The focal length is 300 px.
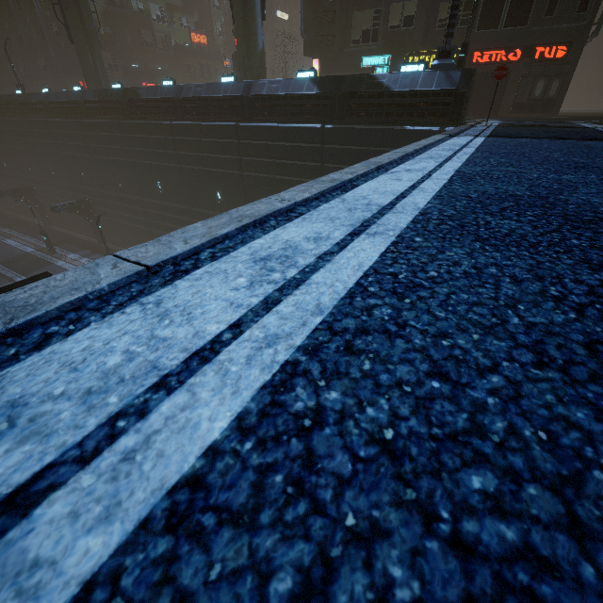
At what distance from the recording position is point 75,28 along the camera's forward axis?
25875 millimetres

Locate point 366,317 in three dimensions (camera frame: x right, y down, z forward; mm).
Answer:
(223, 54, 1041)

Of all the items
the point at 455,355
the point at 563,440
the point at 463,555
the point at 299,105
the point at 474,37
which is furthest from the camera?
the point at 474,37

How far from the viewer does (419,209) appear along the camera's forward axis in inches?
83.7

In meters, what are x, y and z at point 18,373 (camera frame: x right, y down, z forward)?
(-0.81, 0.21, 0.87)

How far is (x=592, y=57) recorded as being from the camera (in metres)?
70.4

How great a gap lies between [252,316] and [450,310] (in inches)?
27.7

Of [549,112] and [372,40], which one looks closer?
[549,112]

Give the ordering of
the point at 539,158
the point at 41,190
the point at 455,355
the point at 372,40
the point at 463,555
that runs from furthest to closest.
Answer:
the point at 41,190 > the point at 372,40 > the point at 539,158 > the point at 455,355 > the point at 463,555

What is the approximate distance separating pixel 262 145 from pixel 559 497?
20567 mm

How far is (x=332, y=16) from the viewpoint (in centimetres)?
2139

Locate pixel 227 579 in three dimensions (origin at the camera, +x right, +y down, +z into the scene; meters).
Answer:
(-0.11, 0.43, 0.46)

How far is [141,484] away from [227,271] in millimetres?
913

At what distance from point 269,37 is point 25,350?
269ft

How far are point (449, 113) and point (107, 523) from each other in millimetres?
17044

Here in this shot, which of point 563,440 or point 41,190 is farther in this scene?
point 41,190

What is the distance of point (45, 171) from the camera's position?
33.9 metres

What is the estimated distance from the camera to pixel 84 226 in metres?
35.3

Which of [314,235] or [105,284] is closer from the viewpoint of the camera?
[105,284]

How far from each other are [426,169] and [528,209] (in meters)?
1.67

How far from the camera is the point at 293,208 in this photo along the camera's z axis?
222 centimetres

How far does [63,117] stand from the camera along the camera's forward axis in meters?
27.9

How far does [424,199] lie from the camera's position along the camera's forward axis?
236cm
